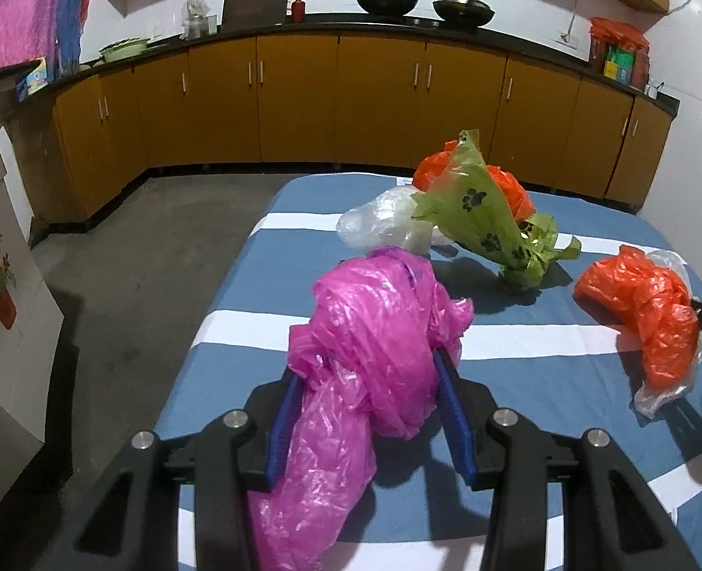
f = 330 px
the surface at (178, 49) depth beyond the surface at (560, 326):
89.7 cm
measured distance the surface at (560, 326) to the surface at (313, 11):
199.9 cm
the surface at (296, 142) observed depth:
143.2 cm
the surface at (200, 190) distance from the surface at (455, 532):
170.2 cm
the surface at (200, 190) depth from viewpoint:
147.9 cm
